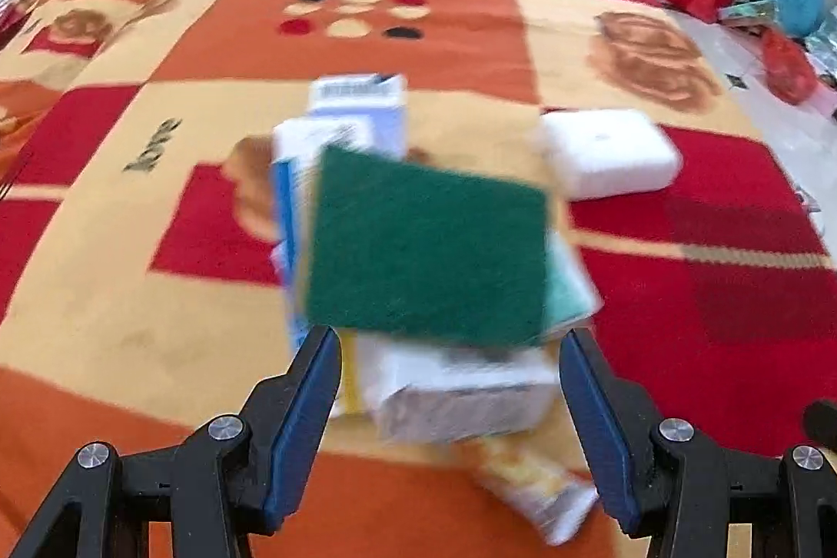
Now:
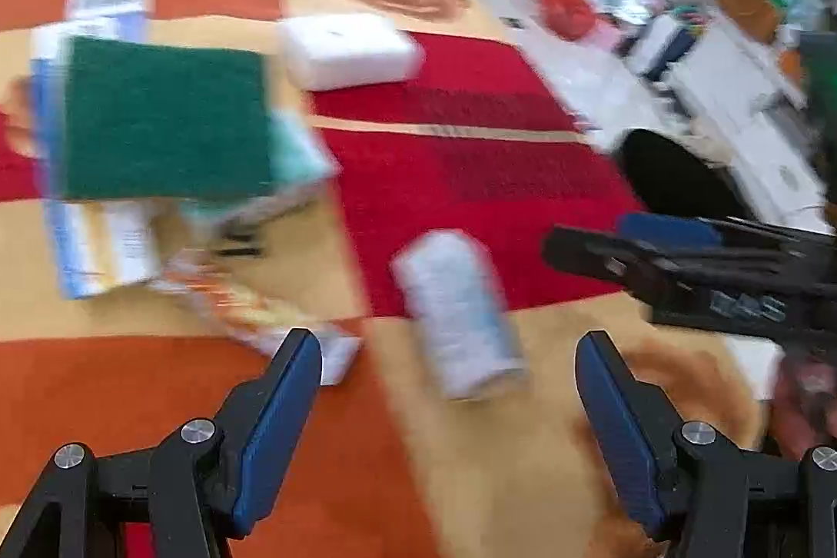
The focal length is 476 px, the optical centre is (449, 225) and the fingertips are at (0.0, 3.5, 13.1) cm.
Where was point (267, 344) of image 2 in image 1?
[519, 501]
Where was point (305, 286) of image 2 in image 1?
[554, 432]
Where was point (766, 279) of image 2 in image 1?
out of view
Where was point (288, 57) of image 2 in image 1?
[549, 157]
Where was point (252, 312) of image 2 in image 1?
[505, 466]
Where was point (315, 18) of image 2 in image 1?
[576, 114]
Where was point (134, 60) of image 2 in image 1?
[405, 184]
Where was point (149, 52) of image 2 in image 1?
[422, 176]
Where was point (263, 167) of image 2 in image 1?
[536, 313]
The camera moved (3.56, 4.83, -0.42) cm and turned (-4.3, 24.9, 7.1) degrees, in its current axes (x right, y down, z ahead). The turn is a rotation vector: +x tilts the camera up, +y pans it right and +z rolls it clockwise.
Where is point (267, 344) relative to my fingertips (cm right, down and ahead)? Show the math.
Match in image 1: (519, 501)
Lens distortion: too large to triangulate
Estimated depth ≈ 17.2 cm
Right of the camera ≈ -7.1 cm
Down from the camera ≈ 4.7 cm
From the fingertips = (right, down, depth) - fingertips = (-7.1, 4.7, 17.2) - (0.0, 3.5, 13.1) = (-7.1, 1.2, 4.1) cm
Between the fingers? no
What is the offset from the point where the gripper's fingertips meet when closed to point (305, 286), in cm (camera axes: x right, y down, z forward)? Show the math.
Match in image 1: (554, 432)
Lens distortion: too large to triangulate
Estimated depth ≈ 21.2 cm
Right of the camera ≈ -6.7 cm
Down from the camera ≈ 2.8 cm
From the fingertips = (right, down, depth) - fingertips = (-6.7, 2.8, 21.2) - (0.0, 3.5, 13.1) = (-6.7, -0.7, 8.1) cm
Between the fingers? no
